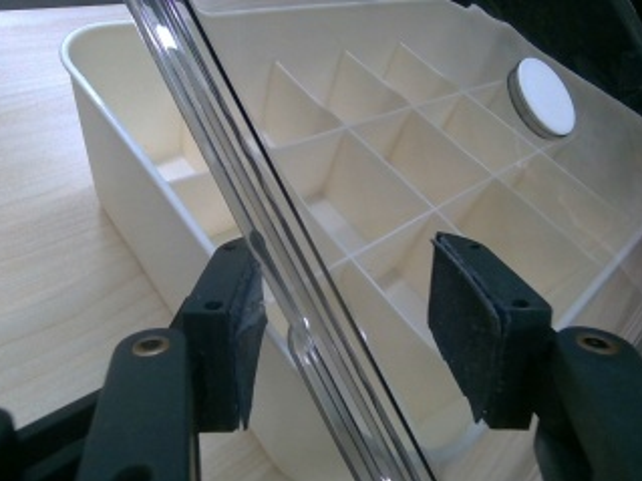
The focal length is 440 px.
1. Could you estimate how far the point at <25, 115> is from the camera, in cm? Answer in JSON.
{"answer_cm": 23.2}
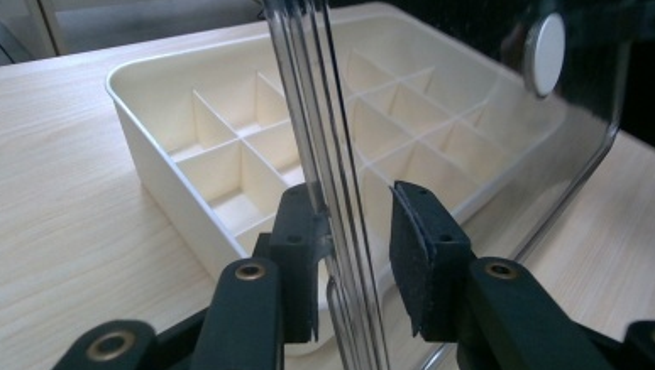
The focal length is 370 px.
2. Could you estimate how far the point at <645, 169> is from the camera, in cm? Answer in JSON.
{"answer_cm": 41.4}
